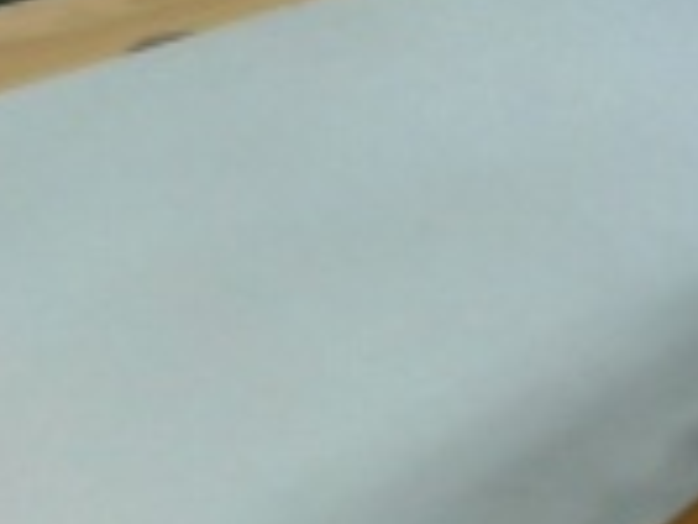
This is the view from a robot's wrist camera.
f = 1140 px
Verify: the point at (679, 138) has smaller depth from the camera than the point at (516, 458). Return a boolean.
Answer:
false
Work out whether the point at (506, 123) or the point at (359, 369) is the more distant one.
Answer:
the point at (506, 123)
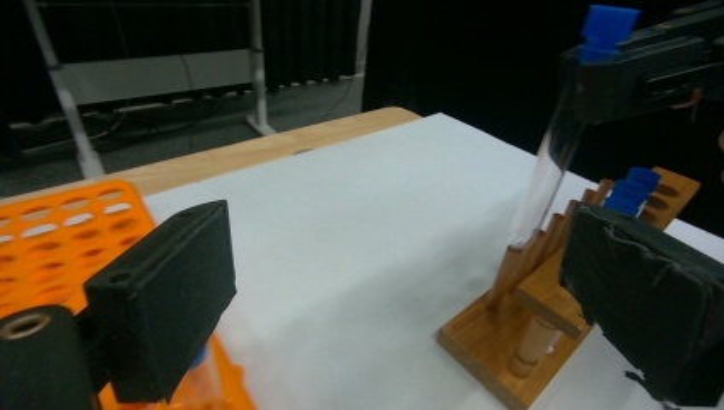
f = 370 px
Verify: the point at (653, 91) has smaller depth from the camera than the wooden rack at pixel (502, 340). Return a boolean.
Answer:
true
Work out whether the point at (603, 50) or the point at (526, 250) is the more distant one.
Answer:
the point at (526, 250)
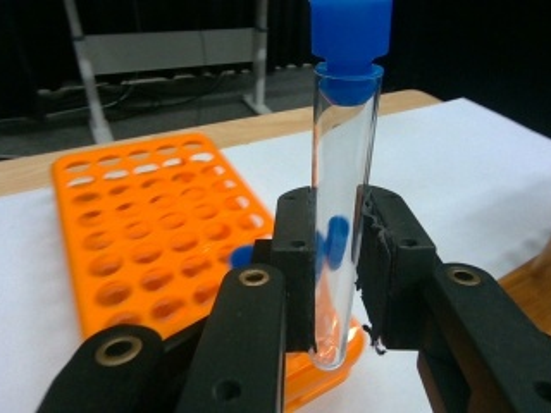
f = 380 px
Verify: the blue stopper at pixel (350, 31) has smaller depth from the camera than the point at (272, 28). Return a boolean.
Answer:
true
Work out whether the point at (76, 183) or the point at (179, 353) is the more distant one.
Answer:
the point at (76, 183)
